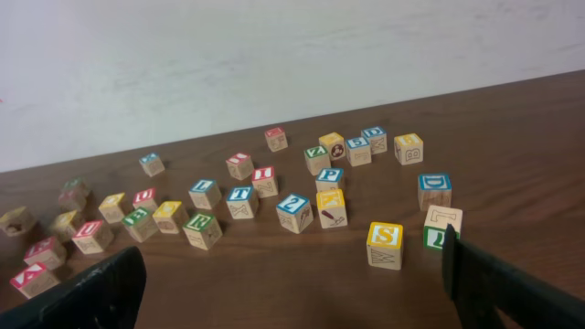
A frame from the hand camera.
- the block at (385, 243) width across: 3.1 cm.
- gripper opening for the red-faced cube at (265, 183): 3.0 cm.
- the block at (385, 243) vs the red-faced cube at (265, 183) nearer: The block.
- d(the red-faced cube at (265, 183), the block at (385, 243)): 18.6 cm.
